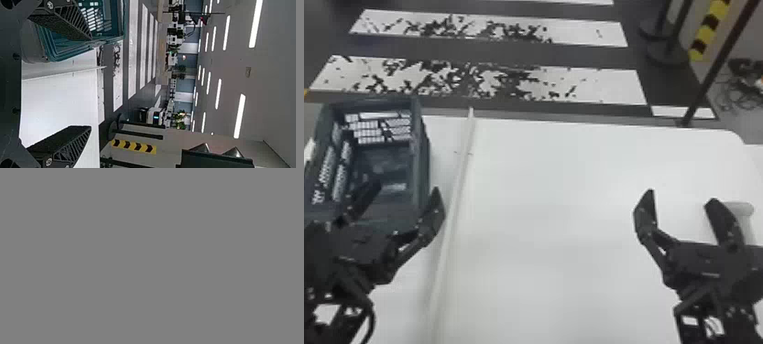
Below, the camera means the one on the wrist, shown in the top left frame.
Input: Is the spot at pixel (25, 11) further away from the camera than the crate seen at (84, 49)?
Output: No
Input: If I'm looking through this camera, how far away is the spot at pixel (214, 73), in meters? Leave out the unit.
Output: 7.093
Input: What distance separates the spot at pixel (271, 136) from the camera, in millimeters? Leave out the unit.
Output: 2536
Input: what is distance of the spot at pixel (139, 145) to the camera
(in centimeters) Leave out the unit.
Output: 247.6
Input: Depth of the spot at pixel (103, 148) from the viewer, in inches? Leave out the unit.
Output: 93.1
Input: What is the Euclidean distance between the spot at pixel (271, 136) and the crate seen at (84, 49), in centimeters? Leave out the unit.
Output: 330.4
